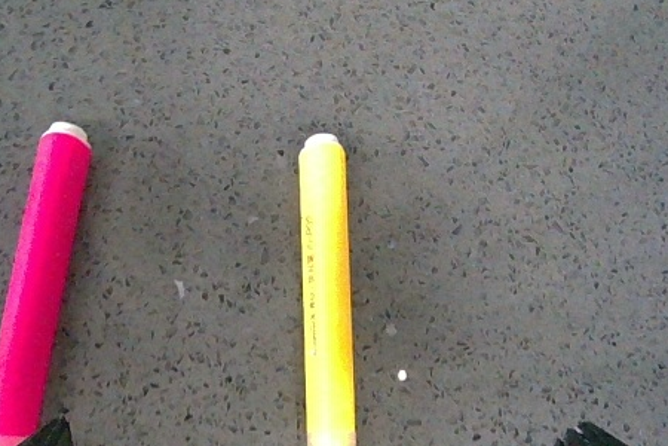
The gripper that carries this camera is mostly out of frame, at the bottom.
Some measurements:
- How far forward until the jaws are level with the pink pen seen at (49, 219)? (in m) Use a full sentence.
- Ignoring sideways offset, the pink pen seen at (49, 219) is ahead of the fingertips along the approach axis by 0.091 m.
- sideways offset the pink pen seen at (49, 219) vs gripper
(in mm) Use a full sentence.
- The off-center distance of the pink pen seen at (49, 219) from the gripper centerline is 72 mm left.
